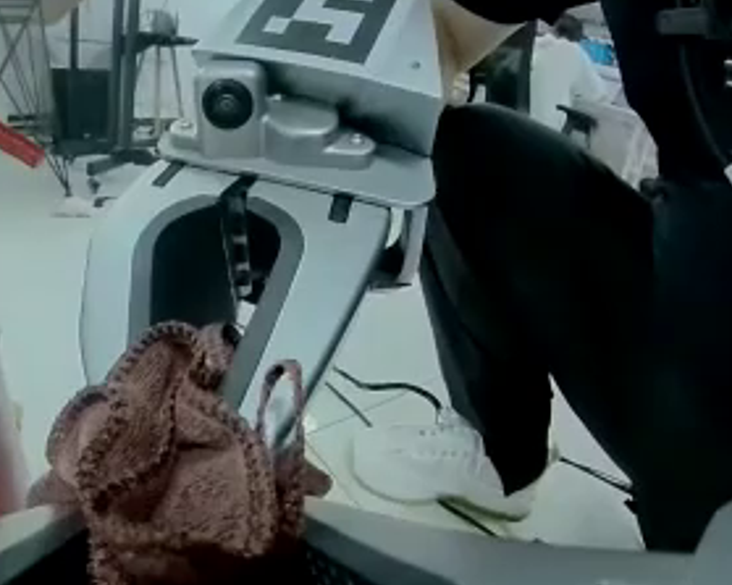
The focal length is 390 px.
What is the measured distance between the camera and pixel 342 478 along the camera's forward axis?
0.533 metres

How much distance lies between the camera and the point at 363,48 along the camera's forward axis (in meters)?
0.127

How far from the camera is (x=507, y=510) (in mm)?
565

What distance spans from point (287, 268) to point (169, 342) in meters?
0.041

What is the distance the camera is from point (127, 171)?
148.9 cm

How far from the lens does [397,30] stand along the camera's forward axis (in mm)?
130

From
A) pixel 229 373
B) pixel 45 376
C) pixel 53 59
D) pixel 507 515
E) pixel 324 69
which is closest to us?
pixel 229 373

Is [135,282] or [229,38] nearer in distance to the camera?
[135,282]

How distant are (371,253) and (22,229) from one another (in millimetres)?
1179

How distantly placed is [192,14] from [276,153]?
3774 mm

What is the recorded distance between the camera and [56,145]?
1677 millimetres

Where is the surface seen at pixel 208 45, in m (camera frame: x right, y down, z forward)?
(-0.051, -0.095, 0.128)

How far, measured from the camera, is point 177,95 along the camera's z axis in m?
2.651

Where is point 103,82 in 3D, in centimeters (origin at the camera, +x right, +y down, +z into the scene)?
(-142.6, -129.6, 180.4)

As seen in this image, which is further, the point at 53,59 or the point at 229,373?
the point at 53,59

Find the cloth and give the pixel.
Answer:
(187, 523)

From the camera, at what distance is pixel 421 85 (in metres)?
0.126

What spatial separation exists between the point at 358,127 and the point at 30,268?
35.89 inches
